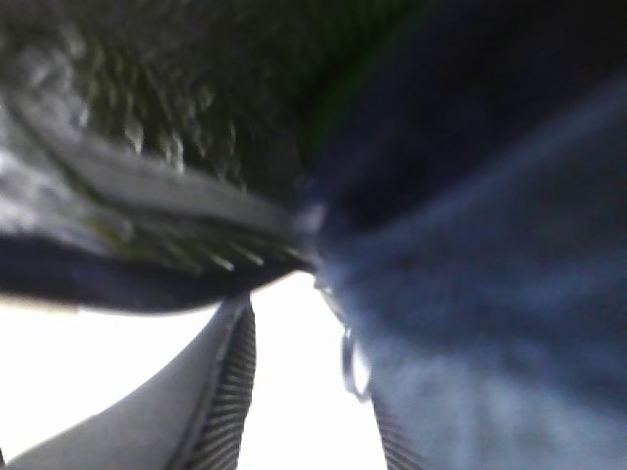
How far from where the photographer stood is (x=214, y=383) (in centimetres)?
7.7

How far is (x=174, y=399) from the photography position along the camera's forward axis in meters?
0.07

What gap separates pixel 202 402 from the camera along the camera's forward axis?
0.235 ft

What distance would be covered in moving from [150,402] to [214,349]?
0.02 metres

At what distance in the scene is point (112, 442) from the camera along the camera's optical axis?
0.06 meters

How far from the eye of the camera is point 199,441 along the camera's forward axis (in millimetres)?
62

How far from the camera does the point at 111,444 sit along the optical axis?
61 millimetres

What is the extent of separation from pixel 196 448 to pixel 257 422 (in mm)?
154

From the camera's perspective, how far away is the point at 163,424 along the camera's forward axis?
6.6 cm

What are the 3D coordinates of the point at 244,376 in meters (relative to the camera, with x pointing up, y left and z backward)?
(-0.032, 0.014, -0.098)

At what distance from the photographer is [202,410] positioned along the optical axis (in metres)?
0.07

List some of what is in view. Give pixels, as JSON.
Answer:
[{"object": "small metal ring", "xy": [348, 364]}]

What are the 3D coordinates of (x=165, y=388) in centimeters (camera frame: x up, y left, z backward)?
(-2.7, 2.4, -7.6)
